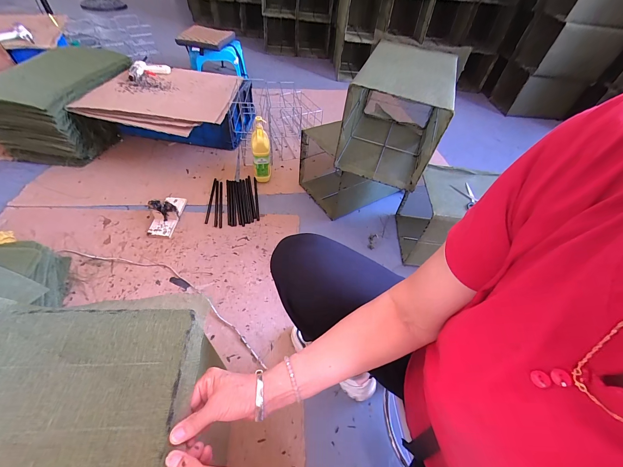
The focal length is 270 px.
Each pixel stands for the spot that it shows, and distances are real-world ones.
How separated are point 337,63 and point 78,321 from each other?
2.312m

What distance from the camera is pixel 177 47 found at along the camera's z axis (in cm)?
164.8

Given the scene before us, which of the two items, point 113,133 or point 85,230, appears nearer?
point 85,230

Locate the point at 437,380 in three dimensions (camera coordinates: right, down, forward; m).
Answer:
(0.140, 0.164, 0.299)

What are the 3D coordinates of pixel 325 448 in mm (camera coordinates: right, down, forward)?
(33, 504, 630)

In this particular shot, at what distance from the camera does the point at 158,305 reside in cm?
39.0

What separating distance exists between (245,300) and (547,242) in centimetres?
77.6

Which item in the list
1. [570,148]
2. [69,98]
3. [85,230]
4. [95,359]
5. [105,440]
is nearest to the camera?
[570,148]

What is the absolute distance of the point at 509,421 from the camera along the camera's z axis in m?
0.203

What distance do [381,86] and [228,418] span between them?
2.437 feet

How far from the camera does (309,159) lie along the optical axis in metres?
1.160

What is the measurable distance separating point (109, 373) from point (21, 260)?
25.86 inches

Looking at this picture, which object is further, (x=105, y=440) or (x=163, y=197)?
(x=163, y=197)

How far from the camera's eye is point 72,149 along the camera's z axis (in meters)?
1.119

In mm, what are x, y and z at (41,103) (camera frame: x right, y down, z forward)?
(-971, -470, 965)

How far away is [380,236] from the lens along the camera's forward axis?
1.062 meters

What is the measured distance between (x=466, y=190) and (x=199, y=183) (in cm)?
103.7

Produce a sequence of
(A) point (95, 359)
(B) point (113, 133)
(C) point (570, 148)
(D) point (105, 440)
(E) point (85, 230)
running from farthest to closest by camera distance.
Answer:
(B) point (113, 133) > (E) point (85, 230) > (A) point (95, 359) > (D) point (105, 440) > (C) point (570, 148)

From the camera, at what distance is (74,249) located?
90.4cm

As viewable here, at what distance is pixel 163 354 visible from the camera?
1.146ft

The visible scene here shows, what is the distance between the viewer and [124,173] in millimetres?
1173

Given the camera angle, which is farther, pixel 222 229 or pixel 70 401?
pixel 222 229

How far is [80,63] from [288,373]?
5.047 feet
